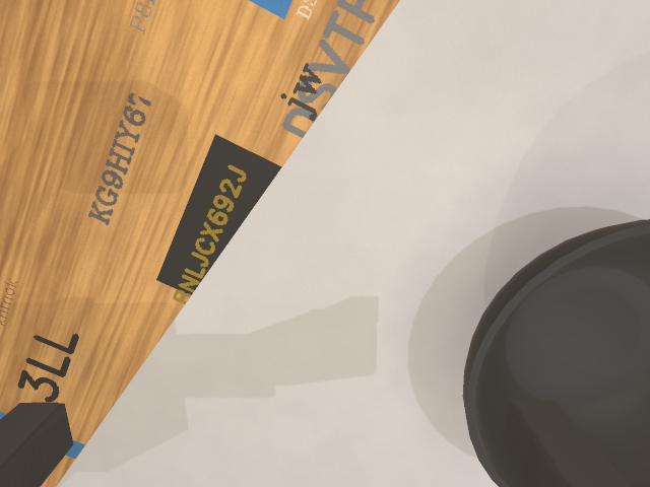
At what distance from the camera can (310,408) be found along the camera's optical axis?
19.5 centimetres

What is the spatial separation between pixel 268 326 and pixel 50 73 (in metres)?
0.131

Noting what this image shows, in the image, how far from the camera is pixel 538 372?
18.3cm

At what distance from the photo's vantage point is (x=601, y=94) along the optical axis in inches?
6.09

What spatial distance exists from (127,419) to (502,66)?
0.735 ft

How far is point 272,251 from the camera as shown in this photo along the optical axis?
17.4 centimetres

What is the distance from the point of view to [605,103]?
0.156 metres

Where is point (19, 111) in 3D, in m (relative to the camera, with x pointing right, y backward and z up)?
(-0.119, -0.161, 0.052)

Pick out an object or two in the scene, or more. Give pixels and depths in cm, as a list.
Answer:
- bowl [569,350]: 18.0 cm

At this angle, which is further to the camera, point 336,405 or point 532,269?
point 336,405

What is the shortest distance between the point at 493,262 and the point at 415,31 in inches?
3.75

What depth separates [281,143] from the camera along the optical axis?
163 millimetres

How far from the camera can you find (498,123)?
15.8cm

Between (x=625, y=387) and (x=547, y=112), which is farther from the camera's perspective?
(x=625, y=387)

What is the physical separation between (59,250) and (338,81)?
13.6 cm

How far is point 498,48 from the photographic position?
15.1 cm

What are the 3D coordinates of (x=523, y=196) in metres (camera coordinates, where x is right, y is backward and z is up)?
(0.079, -0.166, 0.019)

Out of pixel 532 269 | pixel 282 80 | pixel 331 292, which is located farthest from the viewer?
pixel 331 292
